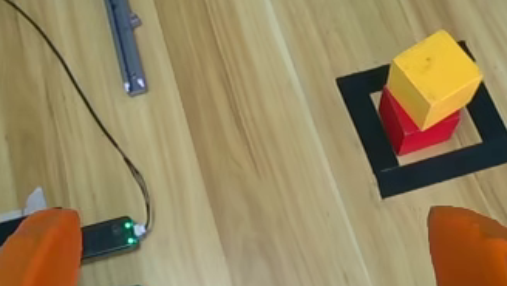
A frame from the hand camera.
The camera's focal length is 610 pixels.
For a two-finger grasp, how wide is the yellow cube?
About 0.049 m.

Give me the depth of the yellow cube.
About 0.369 m.

